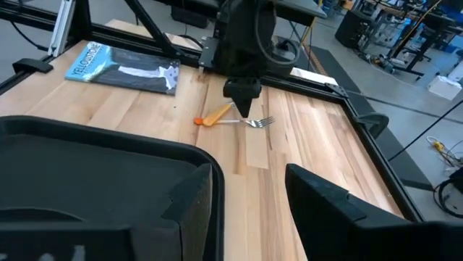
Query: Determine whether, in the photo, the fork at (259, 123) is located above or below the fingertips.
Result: above
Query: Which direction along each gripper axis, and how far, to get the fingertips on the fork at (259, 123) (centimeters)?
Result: right 5.2 cm, down 10.7 cm, forward 39.1 cm
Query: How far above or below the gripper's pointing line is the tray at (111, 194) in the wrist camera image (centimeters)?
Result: down 12.8 cm
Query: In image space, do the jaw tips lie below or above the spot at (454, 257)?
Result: above
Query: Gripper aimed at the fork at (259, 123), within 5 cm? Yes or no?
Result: no
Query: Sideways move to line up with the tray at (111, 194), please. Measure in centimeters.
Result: left 16.6 cm
